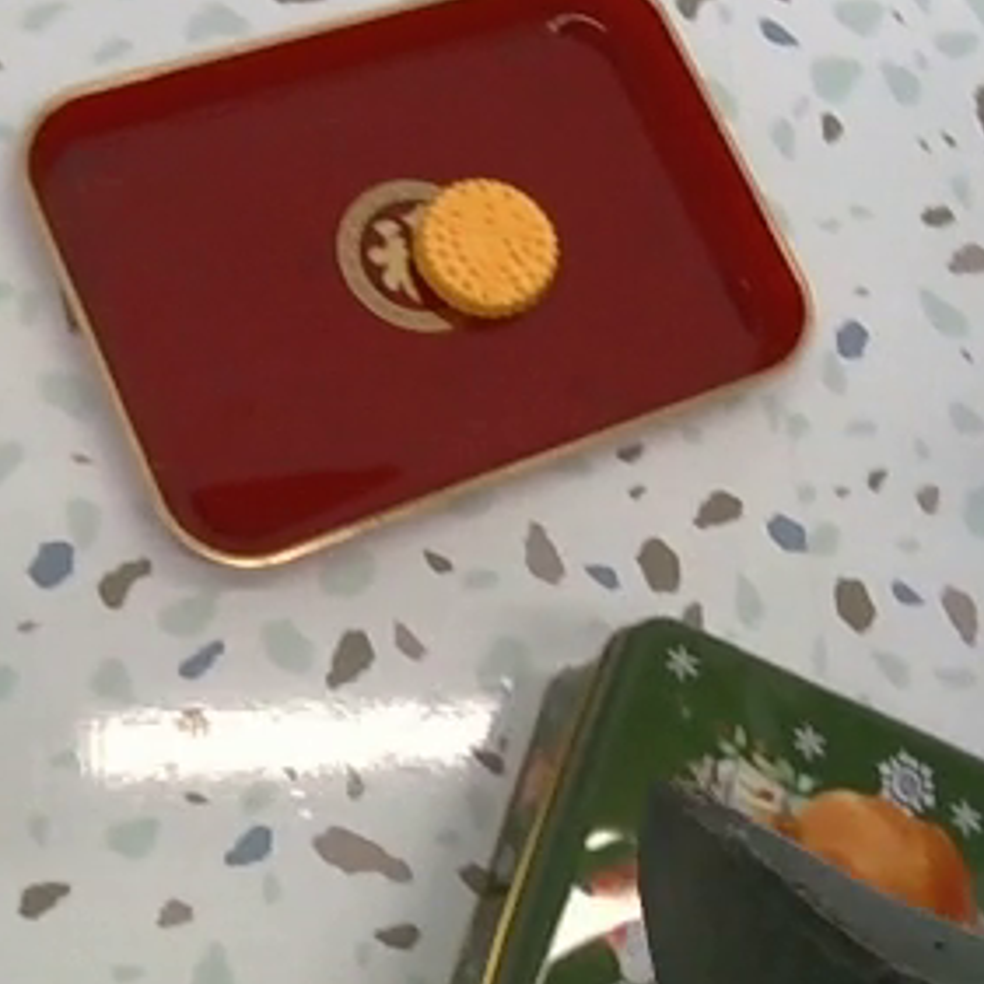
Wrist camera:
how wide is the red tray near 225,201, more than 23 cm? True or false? False.
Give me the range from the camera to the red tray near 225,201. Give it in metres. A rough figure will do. The camera is 0.45 m from the red tray near 225,201.
